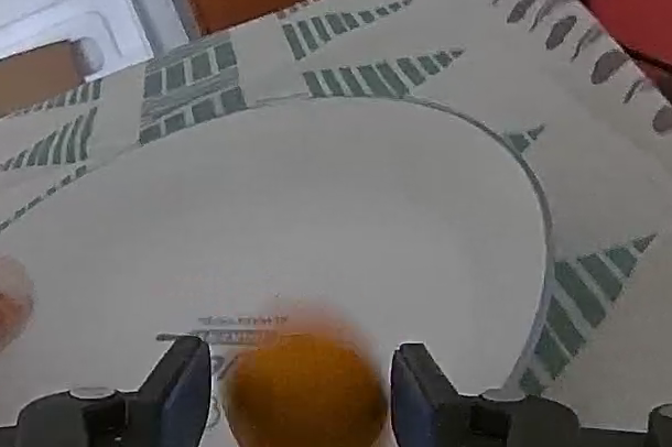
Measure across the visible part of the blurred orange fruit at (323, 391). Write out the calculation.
Real size ≈ 2.6 cm
Opposite edges: (231, 429), (380, 368)
Apparent size = √((380 − 231)² + (429 − 368)²) = 161 px
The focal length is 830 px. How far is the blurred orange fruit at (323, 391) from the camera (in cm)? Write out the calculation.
Distance from the camera = focal length × real size / apparent size = 830 × 2.6 / 161 = 13.4 cm
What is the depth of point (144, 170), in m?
0.30
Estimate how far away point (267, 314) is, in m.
0.25
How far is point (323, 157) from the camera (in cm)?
27.8
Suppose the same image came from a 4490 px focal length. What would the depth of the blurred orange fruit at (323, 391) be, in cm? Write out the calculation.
Distance from the camera = focal length × real size / apparent size = 4490 × 2.6 / 161 = 72.5 cm
